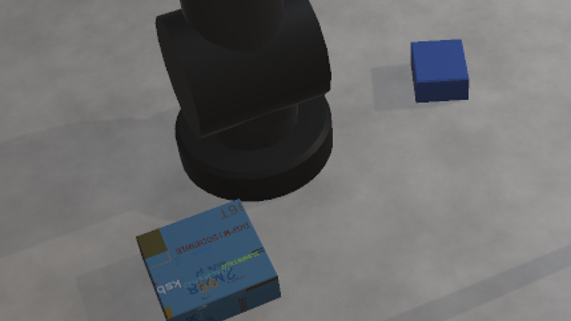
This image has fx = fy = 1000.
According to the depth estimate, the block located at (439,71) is 33.5 inches from the camera.
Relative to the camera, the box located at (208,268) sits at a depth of 28.8 inches.
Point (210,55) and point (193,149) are 4.2 inches apart.
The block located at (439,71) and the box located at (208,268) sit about 10.6 inches from each other.
